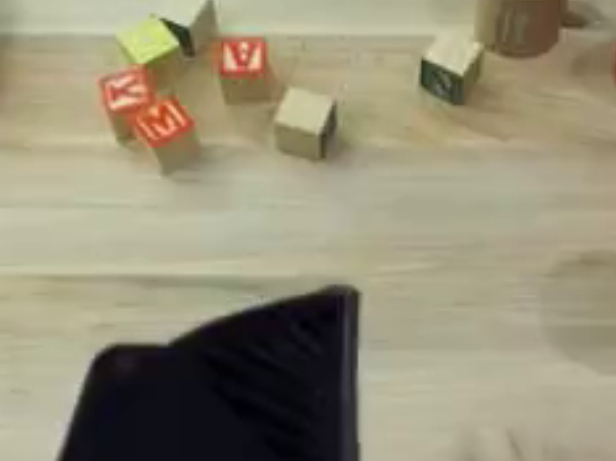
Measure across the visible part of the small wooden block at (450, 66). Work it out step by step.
Actual size ~ 4.1 cm
Opposite edges: (436, 96), (465, 37)
Apparent size = sqrt((465 - 436)**2 + (96 - 37)**2) = 66 px
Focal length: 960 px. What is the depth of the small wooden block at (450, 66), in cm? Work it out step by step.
Depth = focal length * actual size / apparent size = 960 * 4.1 / 66 = 59.6 cm
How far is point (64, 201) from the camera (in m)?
0.59
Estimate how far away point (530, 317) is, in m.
0.55
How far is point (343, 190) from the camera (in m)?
0.59
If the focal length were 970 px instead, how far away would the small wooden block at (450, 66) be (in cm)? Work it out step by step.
Depth = focal length * actual size / apparent size = 970 * 4.1 / 66 = 60.3 cm
